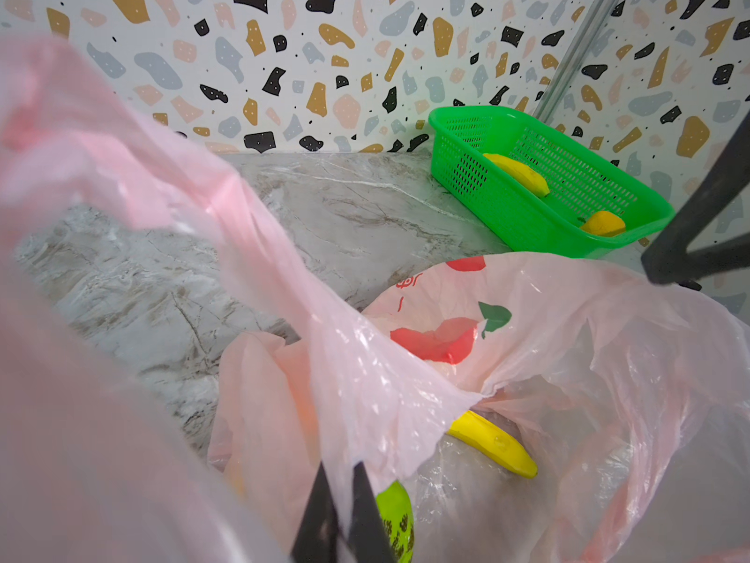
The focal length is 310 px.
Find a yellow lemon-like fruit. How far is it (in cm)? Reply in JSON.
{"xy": [603, 225], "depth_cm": 50.6}
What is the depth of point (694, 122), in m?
0.542
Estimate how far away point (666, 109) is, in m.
0.570
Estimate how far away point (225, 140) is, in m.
0.555
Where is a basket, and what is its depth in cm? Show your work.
Pixel: (537, 225)
Opposite edges: (432, 126), (625, 245)
Apparent size = sqrt((625 - 432)^2 + (245 - 126)^2) = 227 px
Physical size: about 32.2 cm
Depth = focal length * physical size / apparent size = 310 * 32.2 / 227 = 44.0 cm
